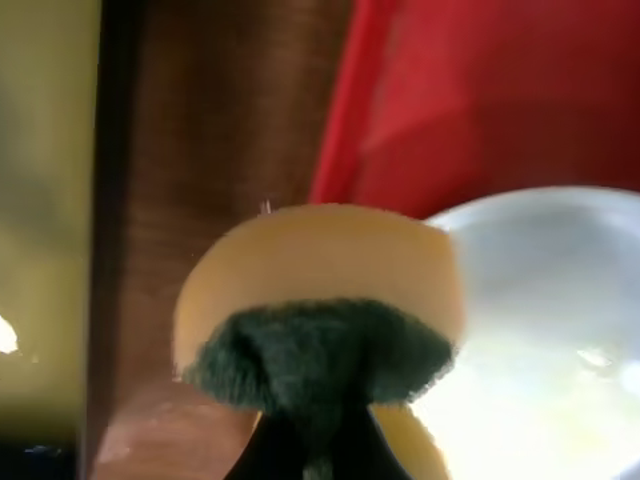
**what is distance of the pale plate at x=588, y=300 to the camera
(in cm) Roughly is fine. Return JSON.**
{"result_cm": 16}

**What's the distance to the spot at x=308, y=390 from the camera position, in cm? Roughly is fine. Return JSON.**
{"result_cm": 7}

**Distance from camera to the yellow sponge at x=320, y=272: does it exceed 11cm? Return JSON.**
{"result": false}

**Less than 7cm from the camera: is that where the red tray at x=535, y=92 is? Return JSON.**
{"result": false}

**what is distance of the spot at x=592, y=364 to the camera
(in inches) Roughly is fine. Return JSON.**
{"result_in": 7}

